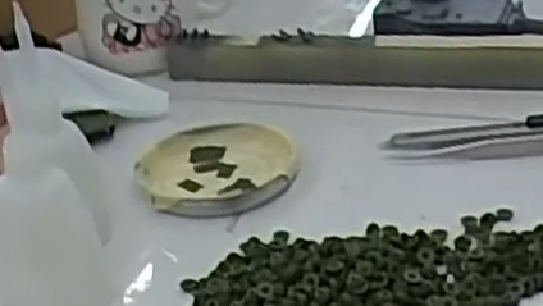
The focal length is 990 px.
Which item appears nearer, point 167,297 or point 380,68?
point 167,297

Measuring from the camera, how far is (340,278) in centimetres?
38.6

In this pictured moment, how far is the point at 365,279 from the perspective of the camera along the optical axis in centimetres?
38.4

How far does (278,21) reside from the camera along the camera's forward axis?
1237 mm

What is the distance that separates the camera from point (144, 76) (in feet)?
2.031

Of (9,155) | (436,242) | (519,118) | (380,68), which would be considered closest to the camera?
(9,155)

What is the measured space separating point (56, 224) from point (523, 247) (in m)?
0.190

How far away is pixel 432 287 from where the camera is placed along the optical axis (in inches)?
15.37

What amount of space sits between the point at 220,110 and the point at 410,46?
113 millimetres

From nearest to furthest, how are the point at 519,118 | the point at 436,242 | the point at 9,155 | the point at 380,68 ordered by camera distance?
the point at 9,155, the point at 436,242, the point at 519,118, the point at 380,68

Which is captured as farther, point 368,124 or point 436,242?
point 368,124

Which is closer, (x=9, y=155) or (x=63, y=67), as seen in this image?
(x=9, y=155)

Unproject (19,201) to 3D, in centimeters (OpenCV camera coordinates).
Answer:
(-9.8, 1.9, 37.8)

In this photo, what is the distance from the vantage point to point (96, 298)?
1.293 feet

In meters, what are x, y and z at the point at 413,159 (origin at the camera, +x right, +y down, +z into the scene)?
(0.071, 0.003, 0.498)

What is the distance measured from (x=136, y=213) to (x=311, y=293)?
114 mm

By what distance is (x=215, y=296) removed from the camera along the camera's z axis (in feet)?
1.306

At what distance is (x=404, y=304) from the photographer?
0.379 meters

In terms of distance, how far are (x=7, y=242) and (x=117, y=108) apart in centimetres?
19.1

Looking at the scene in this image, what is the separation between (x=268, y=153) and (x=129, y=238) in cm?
10.1

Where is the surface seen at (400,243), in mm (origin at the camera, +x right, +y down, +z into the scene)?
(54, 38, 418)

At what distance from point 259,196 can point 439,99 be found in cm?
13.9

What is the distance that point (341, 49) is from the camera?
0.570 metres
